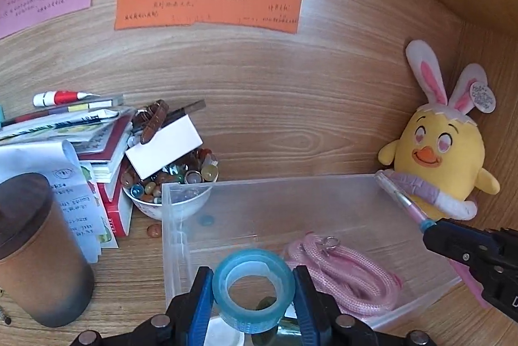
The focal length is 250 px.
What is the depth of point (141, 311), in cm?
19.6
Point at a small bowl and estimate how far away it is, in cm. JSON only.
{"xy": [187, 209], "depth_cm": 23.8}
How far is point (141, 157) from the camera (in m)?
0.22
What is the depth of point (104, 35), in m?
0.19
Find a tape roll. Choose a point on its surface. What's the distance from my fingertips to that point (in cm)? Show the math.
Where the fingertips would meet: at (253, 276), depth ≈ 13.1 cm
Tape roll: at (250, 262), depth ≈ 12.2 cm
Forward = object depth − fingertip depth = 12.2 − 13.1 = -0.9 cm
Right of the fingertips ≈ -0.1 cm
Down from the fingertips ≈ -0.9 cm
Total distance = √(forward² + right² + down²) = √((-0.9)² + (-0.1)² + (-0.9)²) = 1.3 cm
